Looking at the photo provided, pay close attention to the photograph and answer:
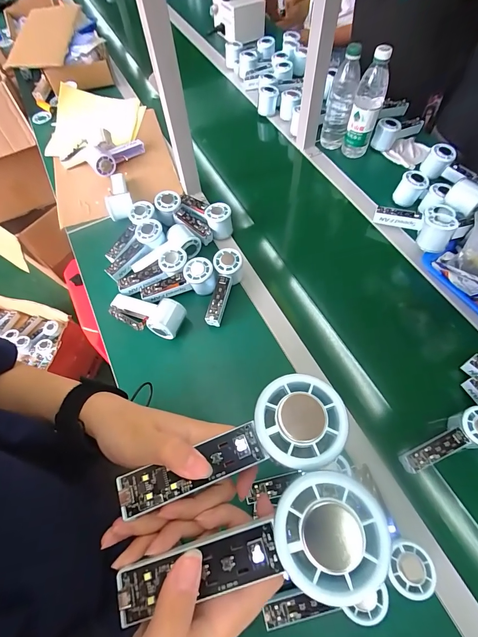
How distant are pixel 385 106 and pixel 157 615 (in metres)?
1.095

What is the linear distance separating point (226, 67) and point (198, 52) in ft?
0.476

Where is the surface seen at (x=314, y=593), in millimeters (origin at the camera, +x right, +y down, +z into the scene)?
(38, 137, 154)

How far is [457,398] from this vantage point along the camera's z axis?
1.787ft

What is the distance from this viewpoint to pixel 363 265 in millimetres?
1055

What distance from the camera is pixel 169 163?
82.4 cm

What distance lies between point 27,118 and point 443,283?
1.218 m

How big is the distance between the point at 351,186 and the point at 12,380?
0.788 metres

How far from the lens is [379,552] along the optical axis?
0.511 ft

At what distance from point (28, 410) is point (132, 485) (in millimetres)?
137

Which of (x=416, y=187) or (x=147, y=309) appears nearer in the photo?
(x=147, y=309)

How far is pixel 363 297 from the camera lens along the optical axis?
1.129 metres

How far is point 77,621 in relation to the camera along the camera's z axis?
0.213 metres

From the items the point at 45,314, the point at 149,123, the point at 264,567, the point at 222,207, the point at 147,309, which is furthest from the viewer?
the point at 45,314

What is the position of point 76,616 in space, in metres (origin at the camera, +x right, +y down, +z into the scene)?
(-0.112, 0.206, 0.214)

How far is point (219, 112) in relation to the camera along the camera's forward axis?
3.330 ft

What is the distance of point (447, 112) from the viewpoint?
30.85 inches

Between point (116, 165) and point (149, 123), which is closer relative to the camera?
point (116, 165)

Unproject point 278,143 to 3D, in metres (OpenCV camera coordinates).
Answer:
(0.123, -0.544, 0.960)

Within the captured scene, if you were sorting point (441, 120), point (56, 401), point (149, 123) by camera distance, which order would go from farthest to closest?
1. point (149, 123)
2. point (441, 120)
3. point (56, 401)

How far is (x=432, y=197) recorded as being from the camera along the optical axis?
67.7cm

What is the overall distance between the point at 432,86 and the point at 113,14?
158.3 cm

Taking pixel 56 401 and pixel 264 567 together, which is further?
pixel 56 401
